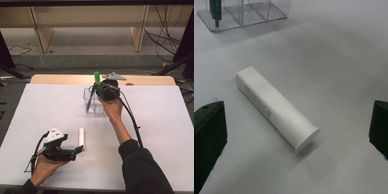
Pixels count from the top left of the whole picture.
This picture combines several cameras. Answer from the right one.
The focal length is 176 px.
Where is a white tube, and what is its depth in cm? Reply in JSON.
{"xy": [275, 107], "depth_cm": 14.3}
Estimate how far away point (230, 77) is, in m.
0.183
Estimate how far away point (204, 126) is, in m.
0.072
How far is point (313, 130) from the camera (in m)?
0.133
